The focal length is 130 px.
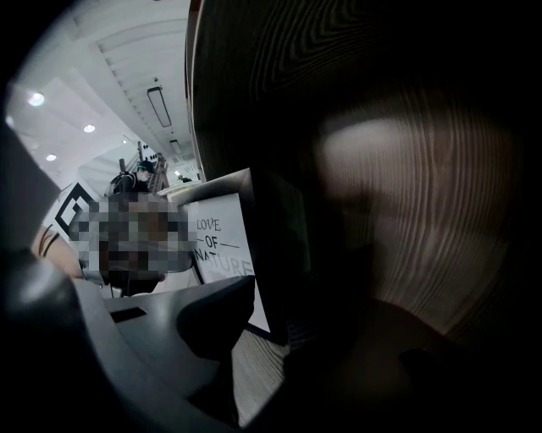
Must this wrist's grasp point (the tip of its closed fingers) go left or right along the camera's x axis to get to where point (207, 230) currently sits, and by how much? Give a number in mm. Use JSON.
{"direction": "left", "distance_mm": 56}

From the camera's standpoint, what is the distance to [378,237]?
110 millimetres

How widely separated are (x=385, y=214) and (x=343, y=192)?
0.051 metres

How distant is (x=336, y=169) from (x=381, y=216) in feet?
0.227

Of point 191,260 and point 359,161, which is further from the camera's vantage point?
point 191,260

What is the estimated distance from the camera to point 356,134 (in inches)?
3.86

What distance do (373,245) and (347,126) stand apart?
129 millimetres

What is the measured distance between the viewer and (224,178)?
10.1 centimetres

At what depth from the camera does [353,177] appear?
0.117 m

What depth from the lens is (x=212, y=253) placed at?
0.124 meters

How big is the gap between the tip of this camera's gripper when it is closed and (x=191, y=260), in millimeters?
107

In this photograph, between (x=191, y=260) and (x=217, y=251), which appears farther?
(x=191, y=260)

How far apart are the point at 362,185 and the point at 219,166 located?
0.493 feet

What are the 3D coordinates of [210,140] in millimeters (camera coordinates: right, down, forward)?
(-64, -83, 118)

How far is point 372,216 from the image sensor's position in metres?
0.112

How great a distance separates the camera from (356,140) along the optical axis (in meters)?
0.101

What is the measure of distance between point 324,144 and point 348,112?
0.043m

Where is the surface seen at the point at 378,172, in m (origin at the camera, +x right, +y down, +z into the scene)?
(0.100, -0.042, 0.094)

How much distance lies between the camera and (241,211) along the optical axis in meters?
0.099

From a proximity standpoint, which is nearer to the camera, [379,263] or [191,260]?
[379,263]

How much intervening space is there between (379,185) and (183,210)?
8.27 inches

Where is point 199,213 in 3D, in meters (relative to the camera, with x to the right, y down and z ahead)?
(-0.072, -0.004, 0.122)

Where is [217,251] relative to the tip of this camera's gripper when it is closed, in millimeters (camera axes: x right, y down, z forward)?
(-45, -19, 13)

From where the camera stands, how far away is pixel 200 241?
0.129 metres
